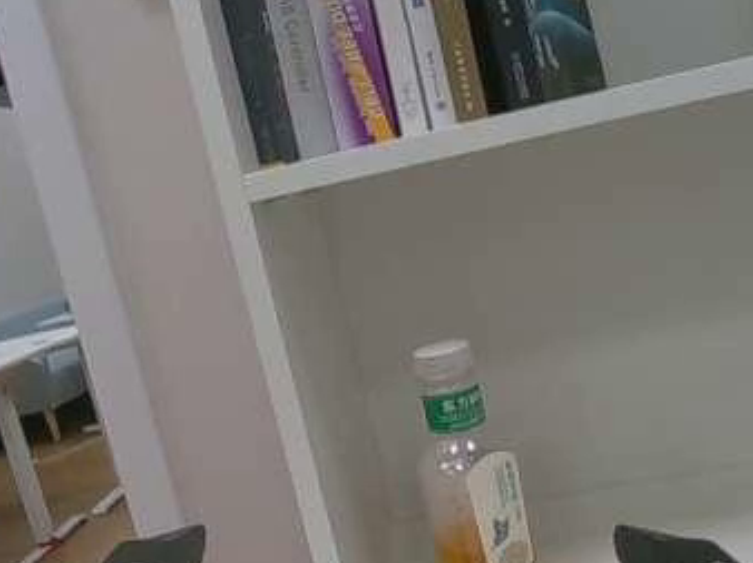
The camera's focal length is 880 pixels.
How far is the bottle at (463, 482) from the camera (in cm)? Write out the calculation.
Actual span: about 6.6 cm
Edges: (422, 491), (518, 471)
Span in the image = sqrt((518 - 422)^2 + (491 - 471)^2) = 98 px
Depth = focal length * actual span / span in the image = 880 * 6.6 / 98 = 59.3 cm
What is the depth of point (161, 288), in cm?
81.4
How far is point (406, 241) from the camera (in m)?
0.772
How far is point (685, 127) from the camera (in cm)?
72.3
